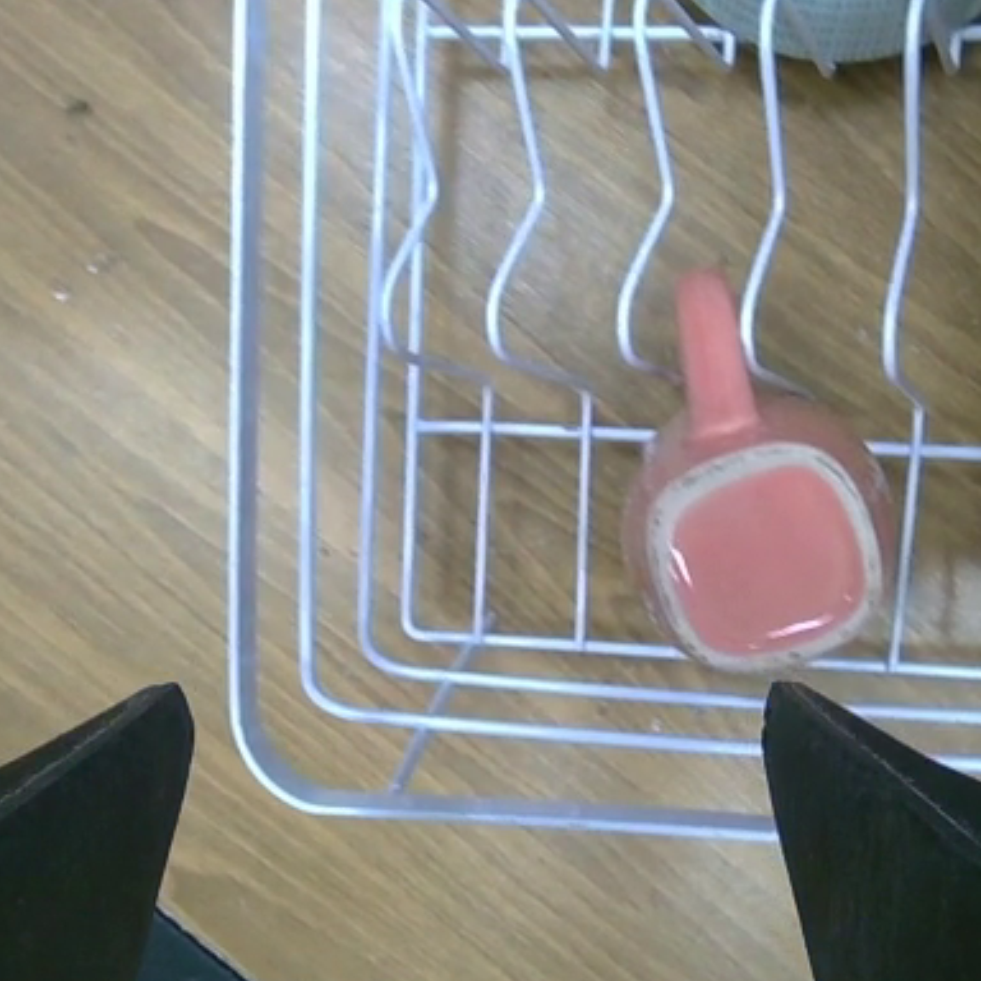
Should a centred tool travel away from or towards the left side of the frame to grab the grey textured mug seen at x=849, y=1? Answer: away from
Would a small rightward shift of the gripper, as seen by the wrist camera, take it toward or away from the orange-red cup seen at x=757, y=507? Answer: toward
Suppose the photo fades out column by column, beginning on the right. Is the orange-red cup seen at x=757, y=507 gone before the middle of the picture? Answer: yes
